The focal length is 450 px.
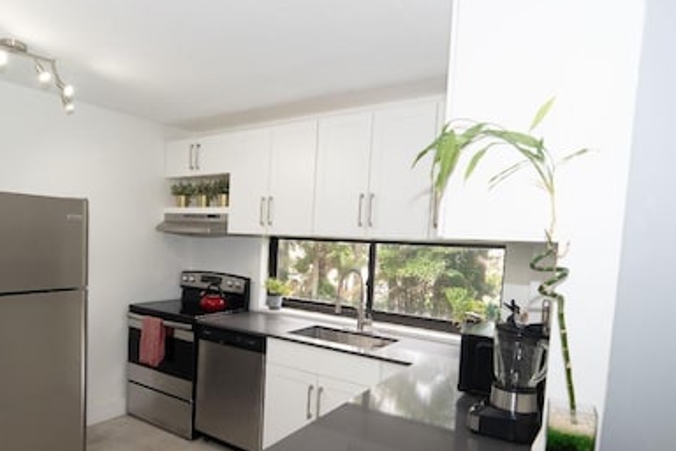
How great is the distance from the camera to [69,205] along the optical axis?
2.23m

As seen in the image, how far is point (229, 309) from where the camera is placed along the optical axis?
3.41 meters

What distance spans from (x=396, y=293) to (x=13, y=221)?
236 centimetres

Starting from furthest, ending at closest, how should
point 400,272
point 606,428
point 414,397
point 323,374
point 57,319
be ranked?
point 400,272 → point 323,374 → point 57,319 → point 414,397 → point 606,428

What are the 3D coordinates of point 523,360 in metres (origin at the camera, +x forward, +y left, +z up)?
(1.33, -0.52, -0.39)

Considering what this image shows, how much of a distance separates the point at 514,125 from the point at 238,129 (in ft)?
8.17

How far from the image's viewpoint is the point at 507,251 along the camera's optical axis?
278cm

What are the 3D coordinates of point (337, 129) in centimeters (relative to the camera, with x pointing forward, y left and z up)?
(294, 3, 59)

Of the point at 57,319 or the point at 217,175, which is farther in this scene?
the point at 217,175

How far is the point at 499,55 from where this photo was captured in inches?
48.2

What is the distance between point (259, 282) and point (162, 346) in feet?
2.91

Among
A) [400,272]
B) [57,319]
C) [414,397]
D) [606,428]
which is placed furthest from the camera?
[400,272]

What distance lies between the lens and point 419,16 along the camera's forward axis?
1.93 metres

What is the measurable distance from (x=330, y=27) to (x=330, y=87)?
29.8 inches

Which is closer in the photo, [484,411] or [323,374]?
[484,411]

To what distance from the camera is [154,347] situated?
3.07m

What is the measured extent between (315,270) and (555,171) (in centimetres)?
248

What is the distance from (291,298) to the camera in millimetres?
3563

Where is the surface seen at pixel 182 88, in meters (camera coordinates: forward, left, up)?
(2.76, 0.98, 0.84)

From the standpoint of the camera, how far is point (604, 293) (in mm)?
1069

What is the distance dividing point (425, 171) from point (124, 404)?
2852 mm

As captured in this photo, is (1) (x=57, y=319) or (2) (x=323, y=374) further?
(2) (x=323, y=374)

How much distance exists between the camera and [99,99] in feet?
9.84
